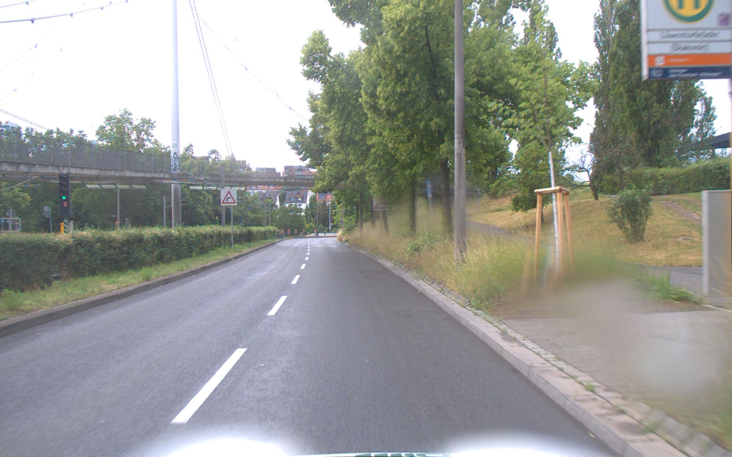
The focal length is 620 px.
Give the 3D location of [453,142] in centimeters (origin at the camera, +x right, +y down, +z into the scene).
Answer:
(241, -231, 1807)

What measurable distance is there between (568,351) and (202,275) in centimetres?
1429

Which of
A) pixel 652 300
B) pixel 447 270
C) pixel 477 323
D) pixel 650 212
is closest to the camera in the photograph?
pixel 477 323

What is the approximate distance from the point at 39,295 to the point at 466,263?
8.40 m

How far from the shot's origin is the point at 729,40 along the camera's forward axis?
495 cm

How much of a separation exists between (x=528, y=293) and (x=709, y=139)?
42663mm

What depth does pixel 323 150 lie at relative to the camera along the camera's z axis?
149 feet

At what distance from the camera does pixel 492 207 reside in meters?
52.5

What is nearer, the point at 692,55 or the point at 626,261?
the point at 692,55

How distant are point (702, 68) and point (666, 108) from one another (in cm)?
4720

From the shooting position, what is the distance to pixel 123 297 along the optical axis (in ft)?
42.2

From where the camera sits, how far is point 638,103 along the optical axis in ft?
156

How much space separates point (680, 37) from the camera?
495 cm

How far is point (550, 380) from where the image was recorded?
590 centimetres

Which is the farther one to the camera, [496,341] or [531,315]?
[531,315]

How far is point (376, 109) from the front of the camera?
66.2 ft

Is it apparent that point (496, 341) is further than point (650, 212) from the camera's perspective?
No

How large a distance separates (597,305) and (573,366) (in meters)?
4.21

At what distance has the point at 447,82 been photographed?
693 inches

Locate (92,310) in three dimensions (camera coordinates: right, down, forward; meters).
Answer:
(-4.96, 1.45, 10.91)

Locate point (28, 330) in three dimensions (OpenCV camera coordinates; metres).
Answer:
(-4.88, 1.43, 8.74)

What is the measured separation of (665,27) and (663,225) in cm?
2128

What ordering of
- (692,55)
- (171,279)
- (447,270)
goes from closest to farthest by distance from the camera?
(692,55), (447,270), (171,279)
